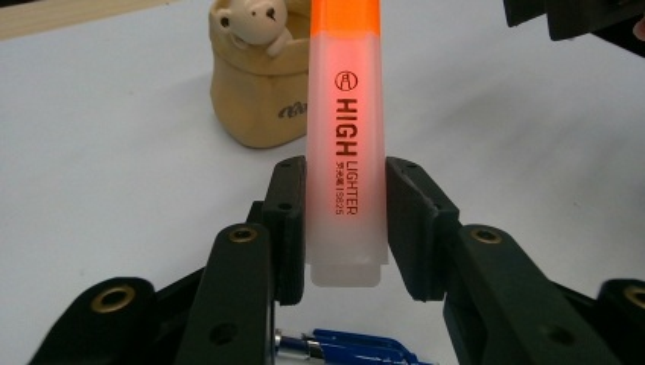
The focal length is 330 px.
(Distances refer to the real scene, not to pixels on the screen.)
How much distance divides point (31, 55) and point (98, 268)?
0.20 meters

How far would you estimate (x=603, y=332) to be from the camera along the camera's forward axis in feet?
0.20

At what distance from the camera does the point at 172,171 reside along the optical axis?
208mm

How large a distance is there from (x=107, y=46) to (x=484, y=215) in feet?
1.06

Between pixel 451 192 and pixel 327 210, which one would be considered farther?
pixel 451 192

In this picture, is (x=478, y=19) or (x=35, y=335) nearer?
(x=35, y=335)

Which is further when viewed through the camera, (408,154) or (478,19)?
(478,19)

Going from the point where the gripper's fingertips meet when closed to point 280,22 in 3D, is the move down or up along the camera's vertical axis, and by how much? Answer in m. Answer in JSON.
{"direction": "up", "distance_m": 0.078}

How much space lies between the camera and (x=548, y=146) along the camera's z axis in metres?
0.27

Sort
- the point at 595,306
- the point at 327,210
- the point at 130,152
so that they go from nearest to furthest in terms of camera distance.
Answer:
the point at 595,306 → the point at 327,210 → the point at 130,152

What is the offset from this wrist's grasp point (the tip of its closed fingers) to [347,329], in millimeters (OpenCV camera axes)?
(3, 71, 53)

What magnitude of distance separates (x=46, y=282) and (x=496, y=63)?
394 mm

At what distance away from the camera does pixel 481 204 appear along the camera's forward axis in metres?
0.22

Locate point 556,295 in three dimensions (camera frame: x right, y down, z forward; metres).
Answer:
(0.040, 0.019, 0.056)

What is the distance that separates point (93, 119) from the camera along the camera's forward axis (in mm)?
226

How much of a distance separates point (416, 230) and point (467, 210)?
0.15 meters

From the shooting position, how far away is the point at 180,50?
0.923 feet

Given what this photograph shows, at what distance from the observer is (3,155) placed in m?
0.20

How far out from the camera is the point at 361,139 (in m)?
0.09

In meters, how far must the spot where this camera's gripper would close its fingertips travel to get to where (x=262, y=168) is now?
0.12

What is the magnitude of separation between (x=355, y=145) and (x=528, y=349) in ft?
0.20

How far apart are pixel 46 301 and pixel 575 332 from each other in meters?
0.20

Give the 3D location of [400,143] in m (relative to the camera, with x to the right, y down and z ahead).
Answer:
(0.059, -0.029, 0.246)

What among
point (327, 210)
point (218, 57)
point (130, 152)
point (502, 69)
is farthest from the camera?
point (502, 69)

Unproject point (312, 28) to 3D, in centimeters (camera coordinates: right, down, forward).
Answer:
(-0.3, -4.6, 9.8)

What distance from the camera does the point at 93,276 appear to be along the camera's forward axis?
165 mm

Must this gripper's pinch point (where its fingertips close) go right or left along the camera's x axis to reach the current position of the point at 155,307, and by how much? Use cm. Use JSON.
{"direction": "left", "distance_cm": 4.2}
